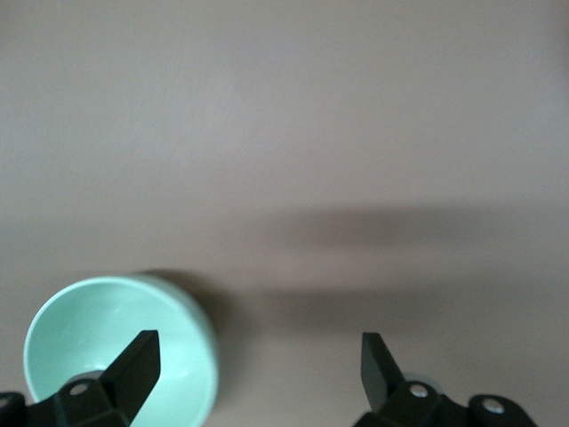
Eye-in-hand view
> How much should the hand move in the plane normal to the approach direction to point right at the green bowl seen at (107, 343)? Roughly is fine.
Left by 13 cm, down by 6 cm.
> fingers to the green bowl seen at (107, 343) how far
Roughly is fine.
18 cm.
